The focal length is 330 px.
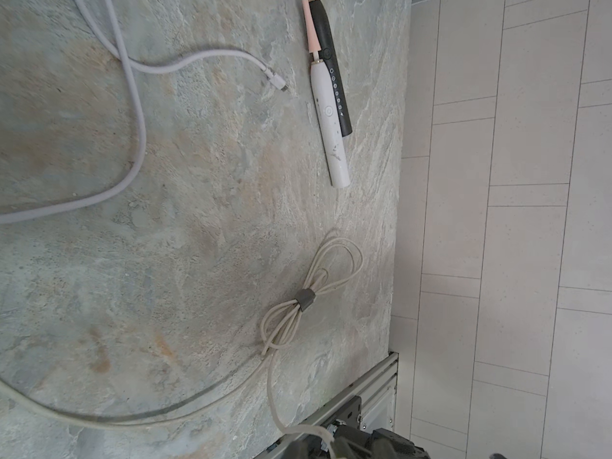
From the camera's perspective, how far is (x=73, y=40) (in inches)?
8.03

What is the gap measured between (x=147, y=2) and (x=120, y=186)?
11.3 cm

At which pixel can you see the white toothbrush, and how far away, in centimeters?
(336, 158), 41.4 centimeters

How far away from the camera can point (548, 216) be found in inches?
21.41

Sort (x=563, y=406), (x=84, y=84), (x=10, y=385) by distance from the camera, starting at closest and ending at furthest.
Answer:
(x=10, y=385) < (x=84, y=84) < (x=563, y=406)

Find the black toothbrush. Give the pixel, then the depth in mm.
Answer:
(323, 32), 376 mm

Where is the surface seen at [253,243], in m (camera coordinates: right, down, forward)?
(-0.048, 0.015, 0.318)

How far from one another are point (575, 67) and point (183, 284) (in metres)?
0.684

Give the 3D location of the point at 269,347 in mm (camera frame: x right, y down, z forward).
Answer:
(-37, 117, 335)

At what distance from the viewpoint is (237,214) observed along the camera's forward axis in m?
0.301

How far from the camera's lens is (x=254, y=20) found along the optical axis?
315 millimetres

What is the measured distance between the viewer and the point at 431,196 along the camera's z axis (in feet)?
2.165

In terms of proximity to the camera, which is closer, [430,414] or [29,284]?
[29,284]

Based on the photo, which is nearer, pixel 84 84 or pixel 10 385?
pixel 10 385

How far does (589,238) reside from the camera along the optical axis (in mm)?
508

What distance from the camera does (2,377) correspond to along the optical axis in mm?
175

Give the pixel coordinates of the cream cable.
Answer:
(302, 299)

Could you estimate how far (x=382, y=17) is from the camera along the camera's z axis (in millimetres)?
547

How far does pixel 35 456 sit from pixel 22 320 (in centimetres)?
7.2

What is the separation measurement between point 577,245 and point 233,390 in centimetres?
59.4
